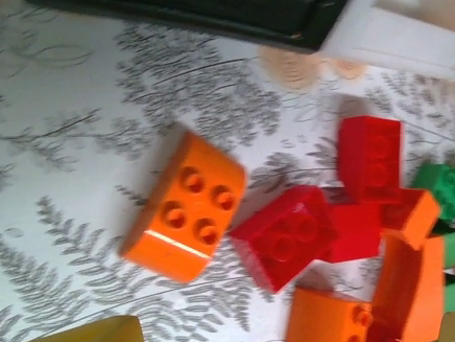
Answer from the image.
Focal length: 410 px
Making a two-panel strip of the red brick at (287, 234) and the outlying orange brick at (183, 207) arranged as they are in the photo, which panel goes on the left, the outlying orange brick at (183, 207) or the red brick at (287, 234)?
the outlying orange brick
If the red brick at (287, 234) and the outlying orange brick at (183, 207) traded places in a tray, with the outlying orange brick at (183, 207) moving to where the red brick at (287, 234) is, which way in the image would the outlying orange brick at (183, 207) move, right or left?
right
